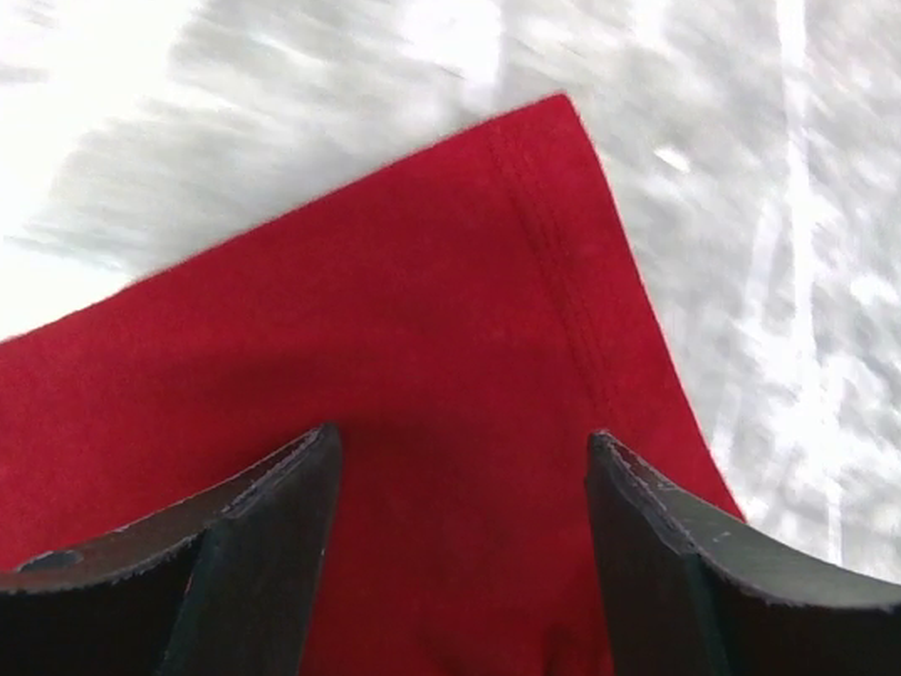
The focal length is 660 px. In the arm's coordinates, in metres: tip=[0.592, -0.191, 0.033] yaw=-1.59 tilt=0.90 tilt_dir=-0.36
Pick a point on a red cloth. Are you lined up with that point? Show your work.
Red cloth: pixel (450, 307)
Going straight down, the gripper lands at: (437, 434)
Error right in the picture ~ 0.002 m
Error up in the picture ~ 0.031 m
Picture right, in the arm's axes = (cos(yaw), sin(yaw)) = (cos(-1.59), sin(-1.59)) = (-0.019, -1.000)
Picture up, in the arm's axes = (-sin(yaw), cos(yaw)) = (1.000, -0.019)
Move = error right * picture right + error up * picture up = 0.002 * (-0.019, -1.000) + 0.031 * (1.000, -0.019) = (0.031, -0.003) m
Target = tip + move = (0.592, -0.191) + (0.031, -0.003) = (0.623, -0.194) m
Distance to move = sqrt(0.031**2 + (-0.003)**2) = 0.031 m
Lined up (within 0.02 m)? 0.031 >= 0.02, so no
